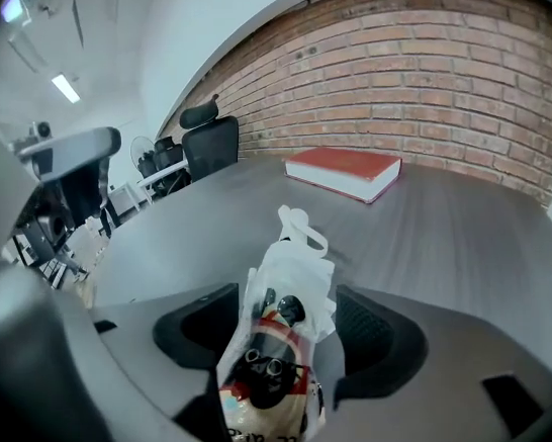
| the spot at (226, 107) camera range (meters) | 0.999 |
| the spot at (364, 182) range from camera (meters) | 0.256 |
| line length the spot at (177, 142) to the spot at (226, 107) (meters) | 1.981 |
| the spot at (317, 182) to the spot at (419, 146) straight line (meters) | 0.465 |
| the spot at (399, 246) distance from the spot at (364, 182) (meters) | 0.136 |
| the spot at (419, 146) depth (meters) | 0.392 |
